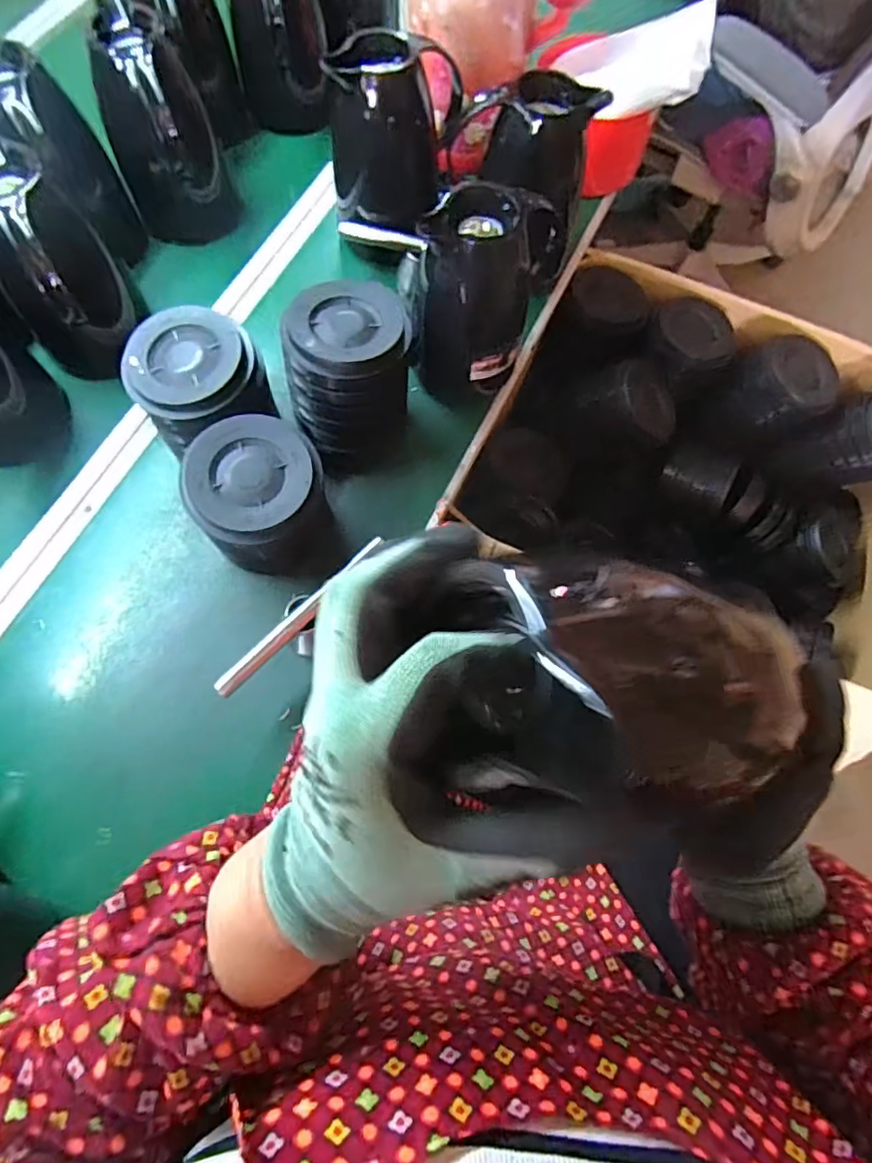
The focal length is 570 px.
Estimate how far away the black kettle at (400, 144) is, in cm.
66.0
